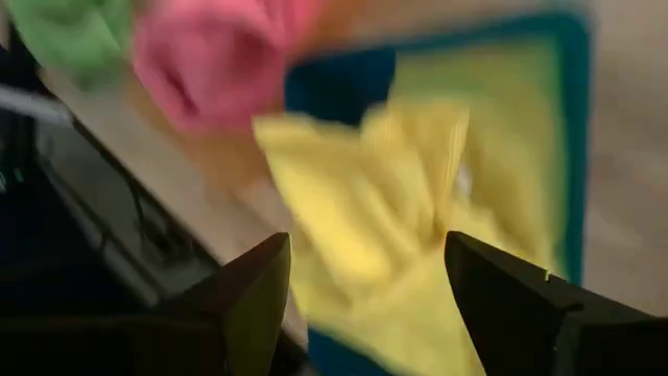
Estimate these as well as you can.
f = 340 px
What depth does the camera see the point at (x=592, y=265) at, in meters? The estimated depth of the point at (x=592, y=265) from the camera is 0.232 meters.
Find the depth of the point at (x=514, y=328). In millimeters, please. The camera sees the point at (x=514, y=328) at a depth of 72 millimeters.
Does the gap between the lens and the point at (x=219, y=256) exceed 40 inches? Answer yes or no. no
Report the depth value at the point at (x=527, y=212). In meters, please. Looking through the camera, the point at (x=527, y=212) is about 0.218 meters away.
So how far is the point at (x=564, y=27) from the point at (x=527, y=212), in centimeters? The distance separating the point at (x=564, y=27) and the point at (x=527, y=212) is roughly 11.2 centimeters.
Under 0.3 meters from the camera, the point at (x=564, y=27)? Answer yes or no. yes
